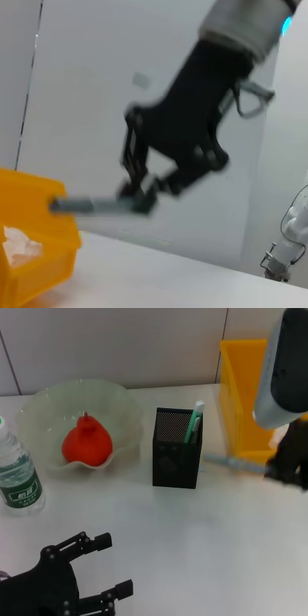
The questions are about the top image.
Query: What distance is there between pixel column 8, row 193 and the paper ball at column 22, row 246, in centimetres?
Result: Approximately 8.2 cm
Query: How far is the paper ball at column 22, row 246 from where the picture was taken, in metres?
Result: Approximately 0.499 m
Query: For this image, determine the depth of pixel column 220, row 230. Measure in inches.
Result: Approximately 32.1 in
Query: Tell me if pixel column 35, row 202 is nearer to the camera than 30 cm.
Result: No
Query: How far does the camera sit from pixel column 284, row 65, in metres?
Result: Approximately 2.332 m
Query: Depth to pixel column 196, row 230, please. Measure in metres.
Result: Approximately 0.822 m
